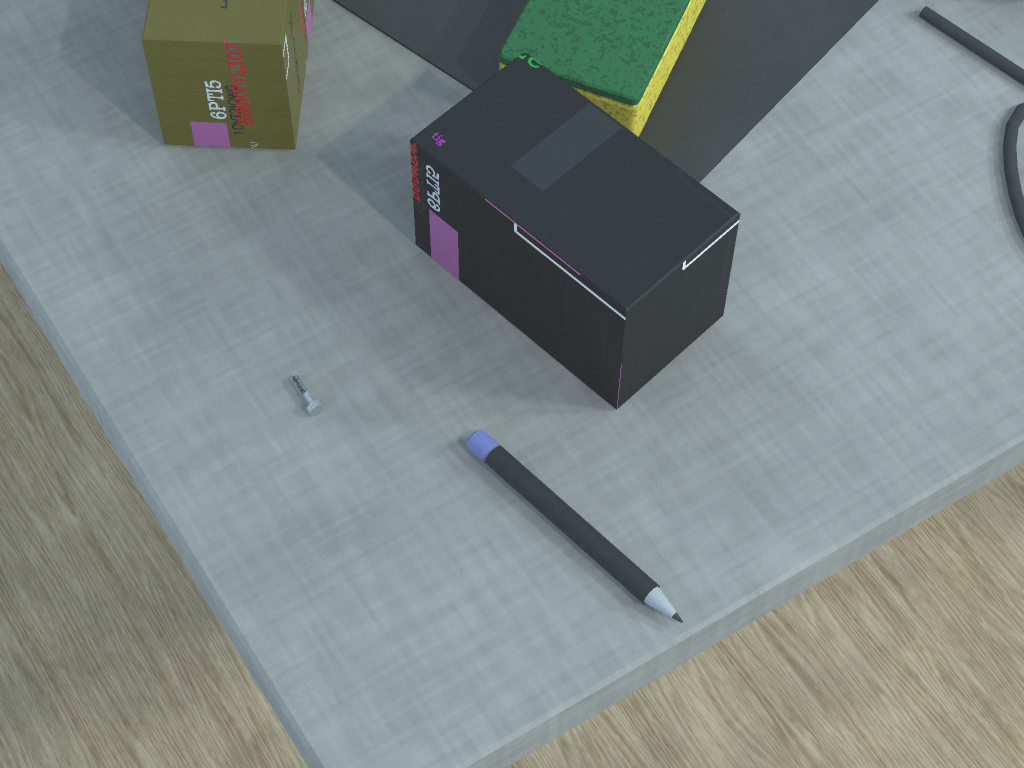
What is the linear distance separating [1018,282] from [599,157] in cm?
20.3

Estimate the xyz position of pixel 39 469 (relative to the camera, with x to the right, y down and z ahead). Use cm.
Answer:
(-39.1, 7.1, 169.3)

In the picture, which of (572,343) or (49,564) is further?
(49,564)

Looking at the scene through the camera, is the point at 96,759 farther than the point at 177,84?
Yes

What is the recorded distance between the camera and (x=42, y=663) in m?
1.601

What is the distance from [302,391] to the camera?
0.866 m

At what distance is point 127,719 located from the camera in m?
1.576

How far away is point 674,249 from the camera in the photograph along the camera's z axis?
2.690 ft

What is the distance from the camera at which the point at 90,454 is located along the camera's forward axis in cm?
170.1

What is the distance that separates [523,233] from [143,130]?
220 millimetres

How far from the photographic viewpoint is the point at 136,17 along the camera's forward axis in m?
0.984

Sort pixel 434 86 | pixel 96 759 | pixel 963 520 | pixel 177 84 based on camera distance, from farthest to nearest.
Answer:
1. pixel 963 520
2. pixel 96 759
3. pixel 434 86
4. pixel 177 84

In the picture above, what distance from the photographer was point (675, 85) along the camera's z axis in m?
0.961

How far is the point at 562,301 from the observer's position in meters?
0.840

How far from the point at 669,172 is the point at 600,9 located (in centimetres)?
13.2

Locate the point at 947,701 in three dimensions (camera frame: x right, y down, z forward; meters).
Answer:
(0.338, 0.247, 1.589)

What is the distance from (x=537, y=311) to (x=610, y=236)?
5.7 centimetres
